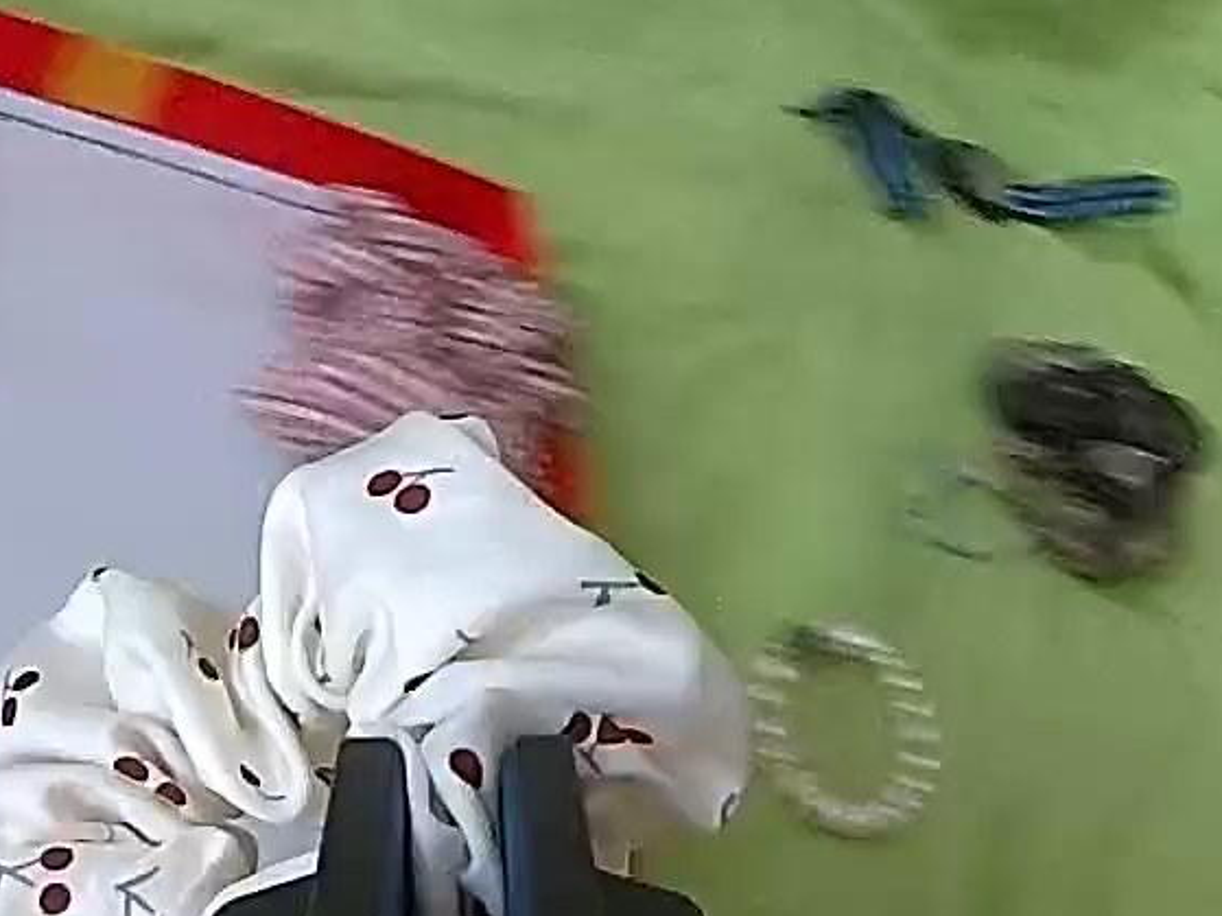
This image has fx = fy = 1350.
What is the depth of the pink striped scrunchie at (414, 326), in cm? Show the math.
Real size: about 7.3 cm
Opposite edges: (283, 323), (570, 367)
Apparent size = sqrt((570 - 283)^2 + (367 - 323)^2) = 290 px
Distance from the camera = focal length * real size / apparent size = 1350 * 7.3 / 290 = 34.0 cm
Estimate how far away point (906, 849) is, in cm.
35.1
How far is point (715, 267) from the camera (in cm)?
44.9
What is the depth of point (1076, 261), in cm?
60.1
